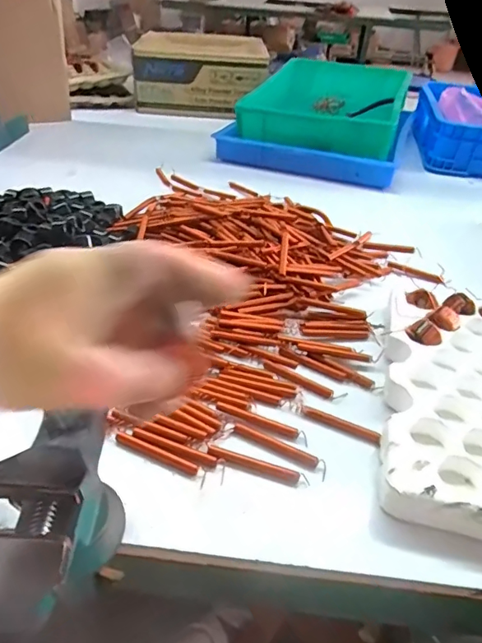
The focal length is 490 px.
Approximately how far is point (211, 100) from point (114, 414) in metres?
1.00

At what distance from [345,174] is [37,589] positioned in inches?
31.78

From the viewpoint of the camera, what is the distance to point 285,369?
46.5 cm

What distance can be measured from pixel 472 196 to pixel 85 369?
2.868 ft

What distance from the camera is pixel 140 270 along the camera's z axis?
22.3 cm

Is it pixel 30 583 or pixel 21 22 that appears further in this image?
pixel 21 22

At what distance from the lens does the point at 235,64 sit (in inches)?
45.26

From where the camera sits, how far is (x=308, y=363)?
1.550 ft

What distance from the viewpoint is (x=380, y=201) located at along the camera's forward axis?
34.48 inches

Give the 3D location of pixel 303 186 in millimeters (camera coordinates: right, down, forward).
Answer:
(116, -249, 905)

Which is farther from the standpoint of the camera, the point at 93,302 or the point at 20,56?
the point at 20,56

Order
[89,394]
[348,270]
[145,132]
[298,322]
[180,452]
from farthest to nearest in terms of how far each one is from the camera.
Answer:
[145,132] > [348,270] > [298,322] > [180,452] > [89,394]

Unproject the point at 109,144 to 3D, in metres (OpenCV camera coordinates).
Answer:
(-0.293, -0.396, 1.098)

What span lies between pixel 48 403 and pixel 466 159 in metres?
0.98

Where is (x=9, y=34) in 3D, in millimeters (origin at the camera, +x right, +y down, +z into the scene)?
(-435, -540, 923)

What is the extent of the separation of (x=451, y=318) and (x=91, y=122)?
99.3 centimetres

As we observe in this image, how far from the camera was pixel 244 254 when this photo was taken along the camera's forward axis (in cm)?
56.6

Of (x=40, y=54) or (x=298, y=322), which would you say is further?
(x=40, y=54)

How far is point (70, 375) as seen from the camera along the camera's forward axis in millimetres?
204

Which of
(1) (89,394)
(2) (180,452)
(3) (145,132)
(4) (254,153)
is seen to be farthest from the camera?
(3) (145,132)

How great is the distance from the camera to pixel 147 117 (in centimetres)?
117.1

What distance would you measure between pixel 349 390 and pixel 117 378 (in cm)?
28.7

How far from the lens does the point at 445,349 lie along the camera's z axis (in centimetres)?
46.6
